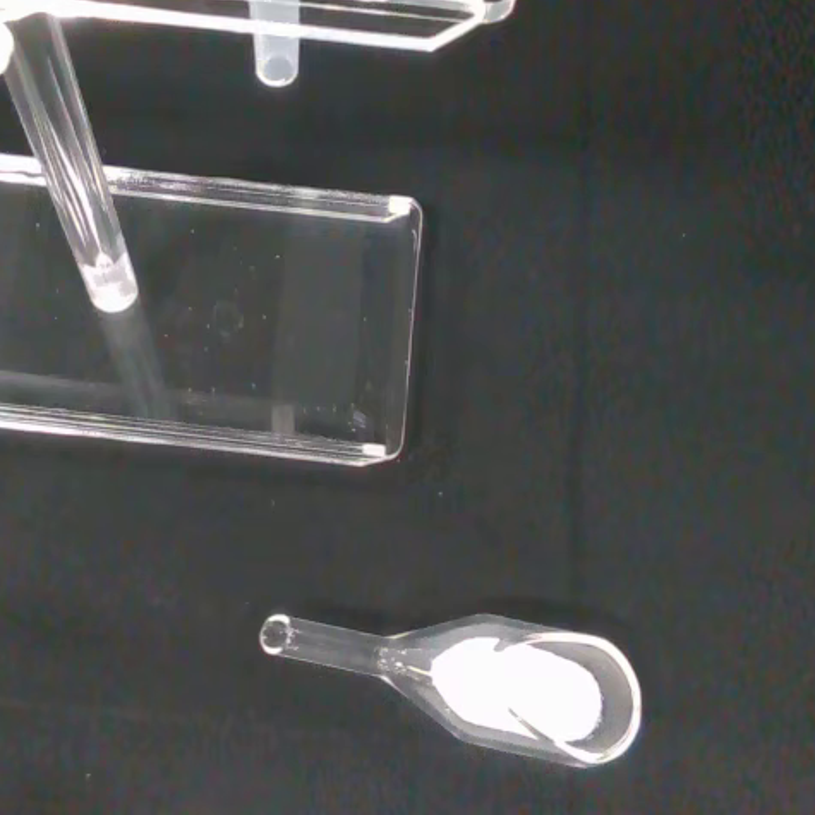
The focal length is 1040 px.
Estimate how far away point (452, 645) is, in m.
0.297
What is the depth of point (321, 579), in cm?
31.4
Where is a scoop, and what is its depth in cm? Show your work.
Pixel: (513, 687)
Opposite edges: (259, 636), (641, 712)
Apparent size = sqrt((641 - 259)^2 + (712 - 636)^2) = 389 px
Real size ≈ 10.8 cm
Distance from the camera = focal length * real size / apparent size = 1040 * 10.8 / 389 = 28.9 cm
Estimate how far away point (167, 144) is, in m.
0.373
